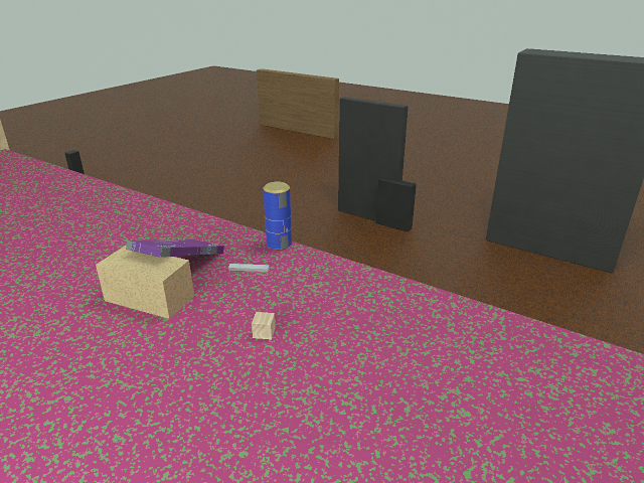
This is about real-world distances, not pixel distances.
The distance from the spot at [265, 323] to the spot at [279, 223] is 28.1cm.
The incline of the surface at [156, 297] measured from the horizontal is 90 deg.
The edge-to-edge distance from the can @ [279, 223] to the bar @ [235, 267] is 6.5cm.
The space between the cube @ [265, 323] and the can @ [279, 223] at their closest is 24.8cm.
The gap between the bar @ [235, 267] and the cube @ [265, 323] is 16.8cm.
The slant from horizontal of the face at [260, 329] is 89 deg.
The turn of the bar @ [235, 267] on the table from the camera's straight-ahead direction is 86 deg.
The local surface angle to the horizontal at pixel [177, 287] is 90 deg.
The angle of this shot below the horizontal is 29 deg.
